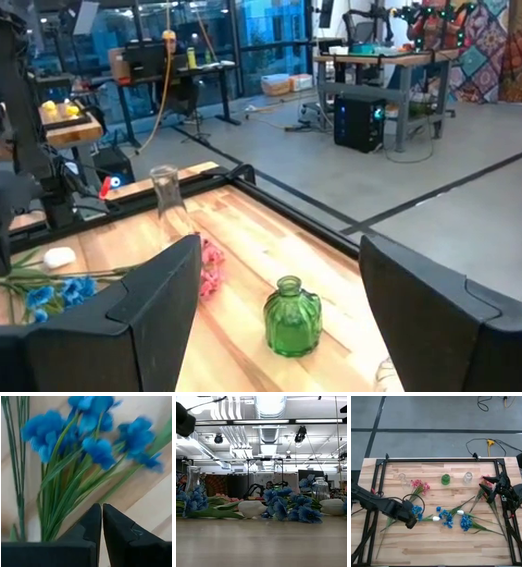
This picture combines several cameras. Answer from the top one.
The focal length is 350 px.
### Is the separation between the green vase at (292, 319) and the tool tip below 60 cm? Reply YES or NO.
YES

